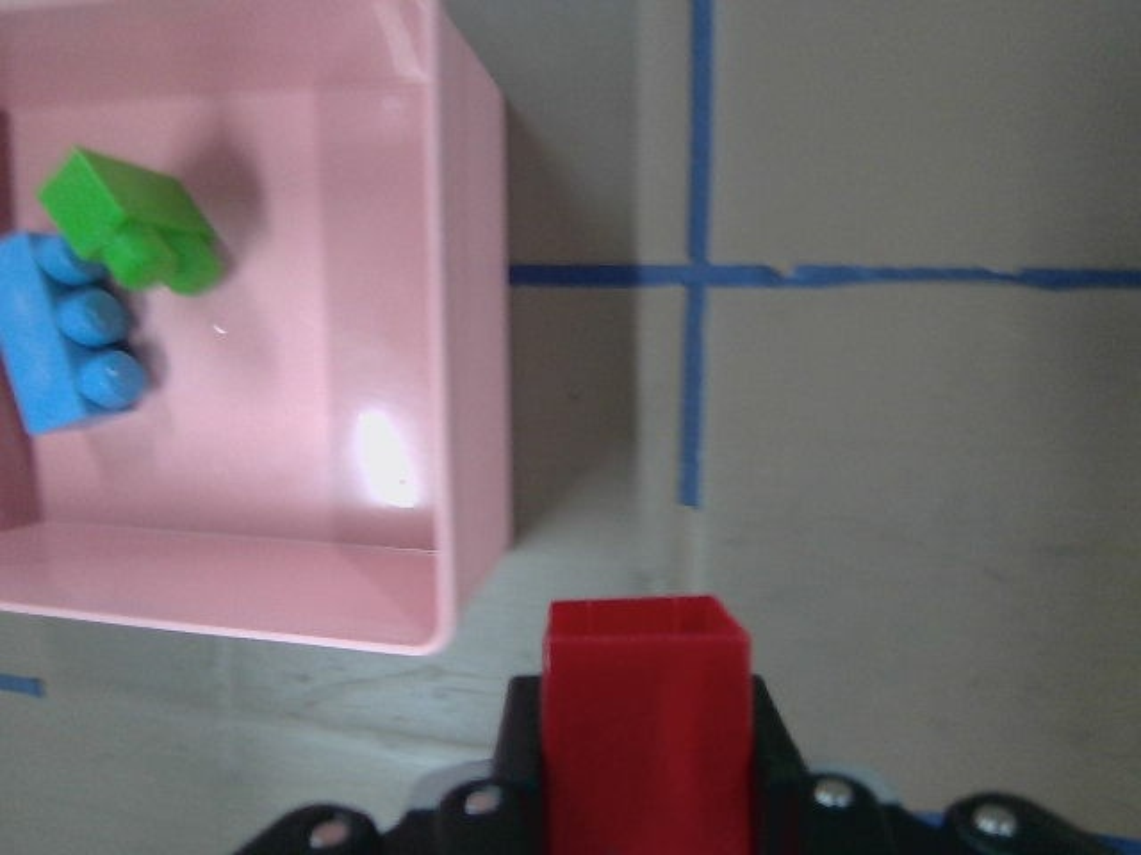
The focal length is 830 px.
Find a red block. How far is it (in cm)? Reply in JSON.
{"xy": [648, 677], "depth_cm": 12.8}
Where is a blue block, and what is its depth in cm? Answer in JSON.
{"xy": [61, 321], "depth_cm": 39.9}
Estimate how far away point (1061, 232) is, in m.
0.33
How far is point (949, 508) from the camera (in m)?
0.35
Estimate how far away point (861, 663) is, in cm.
36.6
